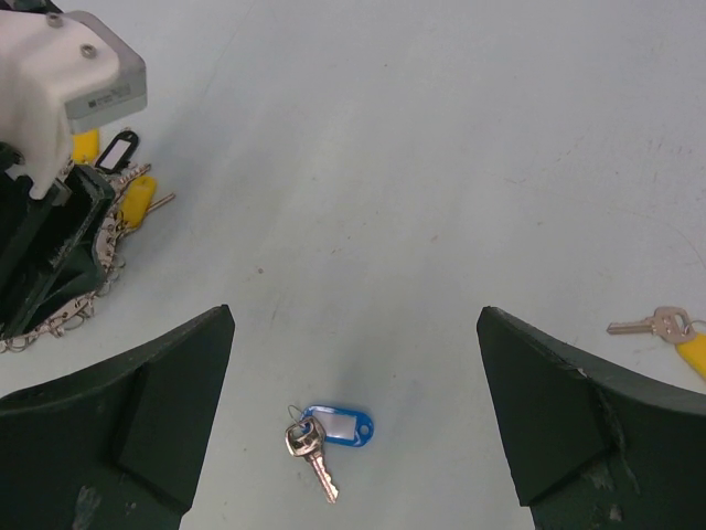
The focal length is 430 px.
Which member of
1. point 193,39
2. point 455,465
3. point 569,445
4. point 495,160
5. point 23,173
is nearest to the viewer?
point 569,445

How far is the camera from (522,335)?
11.3 centimetres

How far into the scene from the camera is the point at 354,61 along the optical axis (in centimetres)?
39.4

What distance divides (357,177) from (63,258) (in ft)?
0.70

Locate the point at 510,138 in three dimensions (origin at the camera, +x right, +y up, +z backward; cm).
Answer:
(12.4, 10.5, -35.1)

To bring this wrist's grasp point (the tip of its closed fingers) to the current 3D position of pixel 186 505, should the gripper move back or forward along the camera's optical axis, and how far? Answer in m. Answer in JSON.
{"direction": "back", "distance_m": 0.037}

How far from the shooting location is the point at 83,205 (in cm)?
20.7

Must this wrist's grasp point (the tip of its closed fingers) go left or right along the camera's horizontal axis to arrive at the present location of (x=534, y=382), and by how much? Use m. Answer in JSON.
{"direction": "right", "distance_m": 0.044}

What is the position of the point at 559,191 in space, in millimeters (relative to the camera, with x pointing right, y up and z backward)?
(155, 59, -330)

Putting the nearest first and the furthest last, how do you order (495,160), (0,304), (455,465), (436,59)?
(0,304), (455,465), (495,160), (436,59)

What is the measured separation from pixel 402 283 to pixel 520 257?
8.8 cm

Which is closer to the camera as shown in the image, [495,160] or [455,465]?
[455,465]

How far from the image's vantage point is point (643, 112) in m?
0.35

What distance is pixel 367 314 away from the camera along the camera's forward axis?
31.0 centimetres

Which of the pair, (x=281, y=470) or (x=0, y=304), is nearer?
(x=0, y=304)

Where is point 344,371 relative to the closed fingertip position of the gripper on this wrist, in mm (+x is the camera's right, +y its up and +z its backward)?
(-8, -54, -147)

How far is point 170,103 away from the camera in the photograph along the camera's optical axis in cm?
39.5

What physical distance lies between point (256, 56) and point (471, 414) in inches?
14.30

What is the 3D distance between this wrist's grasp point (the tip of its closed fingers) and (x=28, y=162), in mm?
154

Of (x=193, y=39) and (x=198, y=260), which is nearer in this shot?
(x=198, y=260)

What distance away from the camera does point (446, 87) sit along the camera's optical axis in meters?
0.37

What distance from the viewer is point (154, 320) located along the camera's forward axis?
322mm

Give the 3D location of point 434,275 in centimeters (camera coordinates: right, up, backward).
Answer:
(5.6, -0.6, -31.6)

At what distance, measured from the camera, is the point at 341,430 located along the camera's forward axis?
0.928 feet

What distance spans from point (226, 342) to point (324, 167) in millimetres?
237

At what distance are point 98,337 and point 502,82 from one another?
0.39 metres
